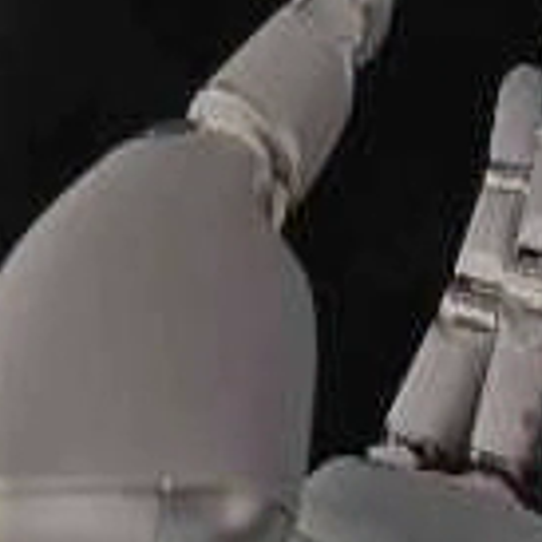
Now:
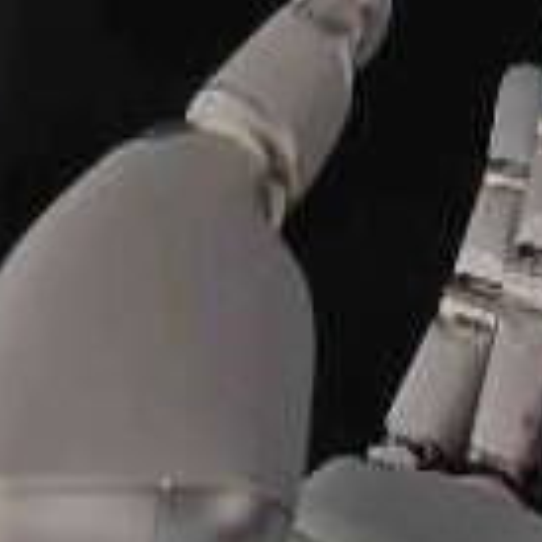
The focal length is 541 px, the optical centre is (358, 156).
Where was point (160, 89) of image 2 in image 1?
[177, 81]
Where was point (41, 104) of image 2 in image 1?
[59, 92]
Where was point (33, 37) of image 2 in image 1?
[53, 25]
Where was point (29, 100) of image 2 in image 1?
[47, 87]
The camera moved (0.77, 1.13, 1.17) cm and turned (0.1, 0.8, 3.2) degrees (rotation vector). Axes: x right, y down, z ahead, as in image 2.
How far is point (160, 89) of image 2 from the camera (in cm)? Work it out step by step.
Same point in image 1: (177, 81)
Lens distortion: too large to triangulate
Depth by eye ≈ 75.3 cm
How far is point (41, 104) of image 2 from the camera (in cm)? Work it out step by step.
Same point in image 1: (59, 92)
Lens distortion: too large to triangulate
Depth by eye ≈ 75.9 cm
